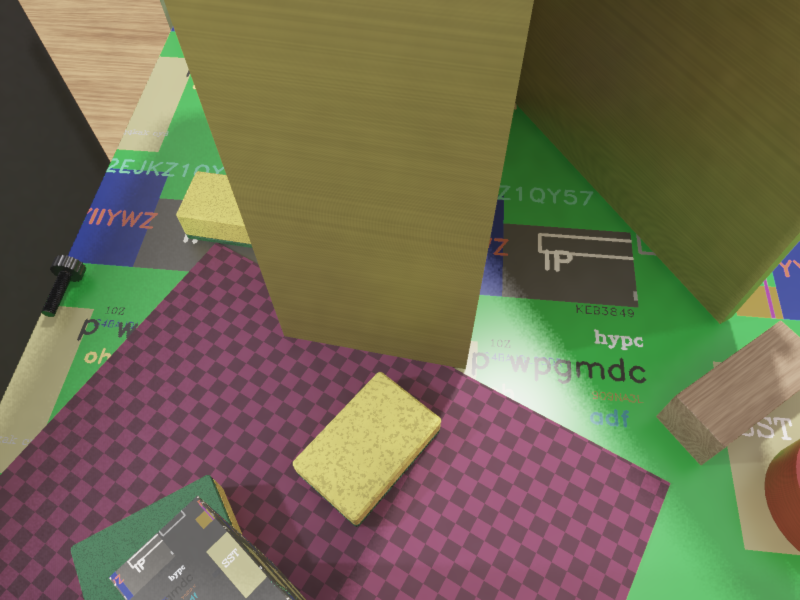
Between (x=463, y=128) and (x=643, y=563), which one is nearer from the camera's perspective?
(x=463, y=128)

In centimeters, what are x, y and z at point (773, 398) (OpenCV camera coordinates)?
(29.0, 7.6, 48.9)

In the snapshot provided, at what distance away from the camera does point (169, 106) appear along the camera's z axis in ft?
2.412

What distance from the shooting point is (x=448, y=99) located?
1.004ft

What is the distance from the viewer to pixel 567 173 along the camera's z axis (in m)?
0.674

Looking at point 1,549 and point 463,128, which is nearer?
point 463,128

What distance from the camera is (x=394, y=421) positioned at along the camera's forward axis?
0.504m

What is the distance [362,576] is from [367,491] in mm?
61

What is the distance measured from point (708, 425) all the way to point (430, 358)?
22.4 cm

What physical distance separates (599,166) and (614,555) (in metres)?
0.366

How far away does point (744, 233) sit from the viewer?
502 mm

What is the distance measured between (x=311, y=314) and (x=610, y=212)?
1.081 feet

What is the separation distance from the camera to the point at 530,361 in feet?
1.837

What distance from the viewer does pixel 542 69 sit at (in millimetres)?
651

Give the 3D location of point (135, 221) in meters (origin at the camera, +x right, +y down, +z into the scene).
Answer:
(-0.272, -0.081, 0.647)

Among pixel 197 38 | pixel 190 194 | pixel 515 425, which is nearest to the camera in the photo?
pixel 197 38

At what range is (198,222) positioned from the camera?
1.987ft

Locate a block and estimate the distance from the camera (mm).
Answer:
(735, 393), 492 mm
